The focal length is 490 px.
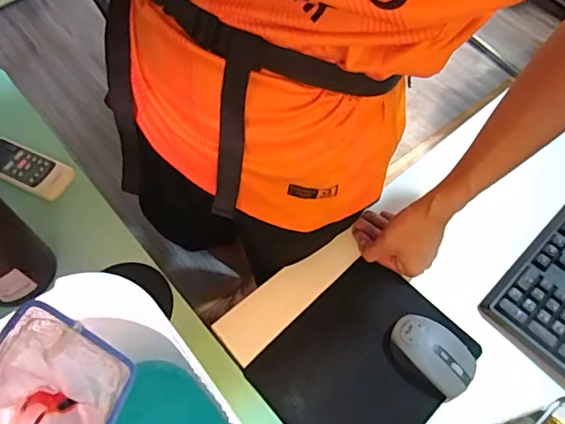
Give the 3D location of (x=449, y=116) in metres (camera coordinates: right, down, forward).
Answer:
(0.598, -0.340, 1.704)

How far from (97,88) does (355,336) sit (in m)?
1.611

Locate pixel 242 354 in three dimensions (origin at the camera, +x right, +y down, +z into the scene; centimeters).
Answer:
(-4.5, 16.1, 55.9)

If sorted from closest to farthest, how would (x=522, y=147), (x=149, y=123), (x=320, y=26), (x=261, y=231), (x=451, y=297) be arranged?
(x=320, y=26) → (x=522, y=147) → (x=149, y=123) → (x=261, y=231) → (x=451, y=297)

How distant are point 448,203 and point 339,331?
0.195 m

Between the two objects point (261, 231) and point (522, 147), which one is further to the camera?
point (261, 231)

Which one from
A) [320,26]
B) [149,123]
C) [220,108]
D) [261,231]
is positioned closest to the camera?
[320,26]

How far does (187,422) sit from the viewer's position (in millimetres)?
458

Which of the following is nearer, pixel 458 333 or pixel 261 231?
pixel 458 333

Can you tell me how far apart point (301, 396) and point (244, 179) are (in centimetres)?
25.0

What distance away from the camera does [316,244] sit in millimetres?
629

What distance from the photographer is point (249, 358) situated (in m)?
0.558

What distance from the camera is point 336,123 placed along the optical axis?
410 mm

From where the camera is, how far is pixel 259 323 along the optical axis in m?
0.577

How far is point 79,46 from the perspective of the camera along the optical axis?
1940mm

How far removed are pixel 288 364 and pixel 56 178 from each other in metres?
0.398

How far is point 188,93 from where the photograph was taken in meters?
0.419

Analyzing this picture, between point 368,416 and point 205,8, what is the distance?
435 mm

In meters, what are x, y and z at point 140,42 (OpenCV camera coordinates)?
(-0.125, -0.150, 0.436)

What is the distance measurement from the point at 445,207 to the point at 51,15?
1996mm

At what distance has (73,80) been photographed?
187.6 cm

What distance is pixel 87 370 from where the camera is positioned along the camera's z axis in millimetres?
257
